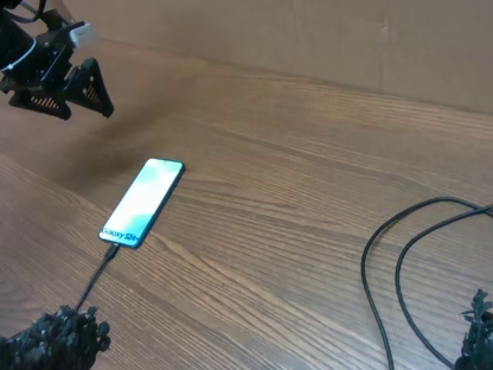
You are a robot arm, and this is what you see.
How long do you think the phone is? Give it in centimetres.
~15.5 centimetres
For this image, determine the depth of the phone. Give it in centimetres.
~57.4 centimetres
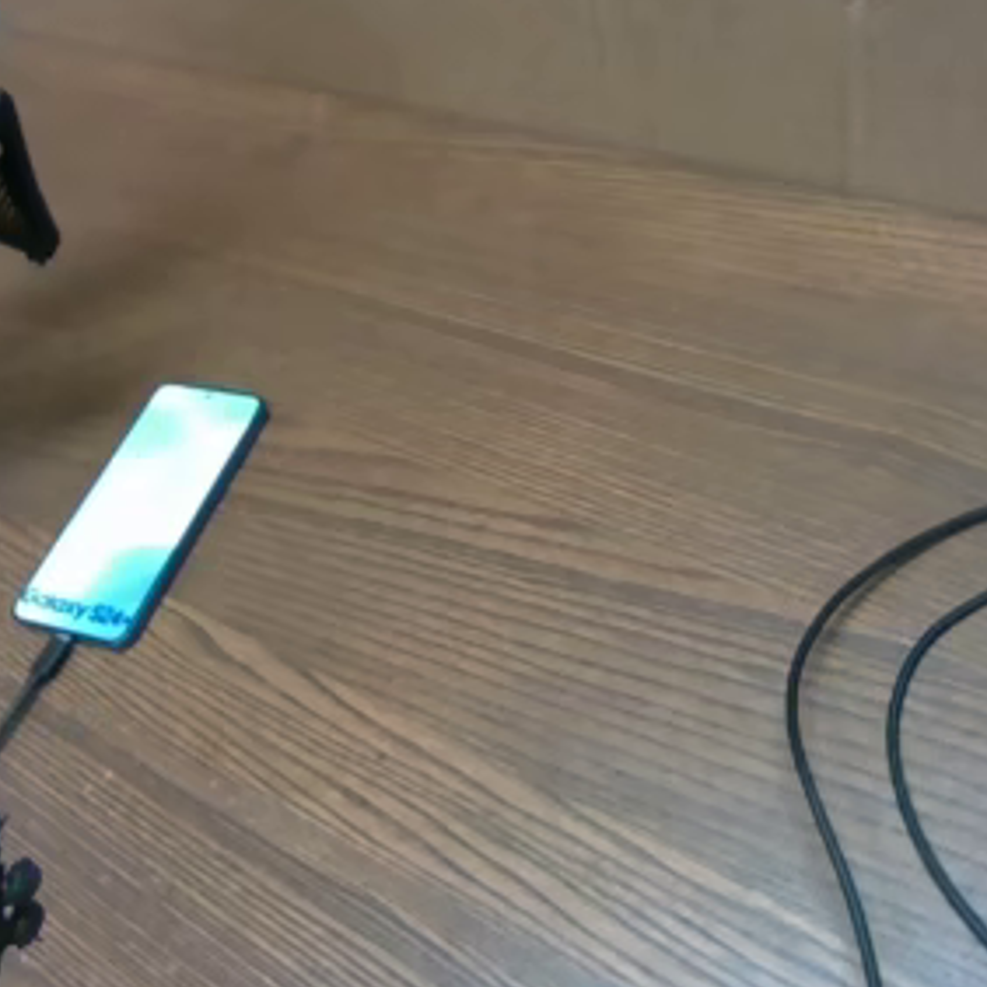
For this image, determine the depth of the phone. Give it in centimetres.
~57.3 centimetres
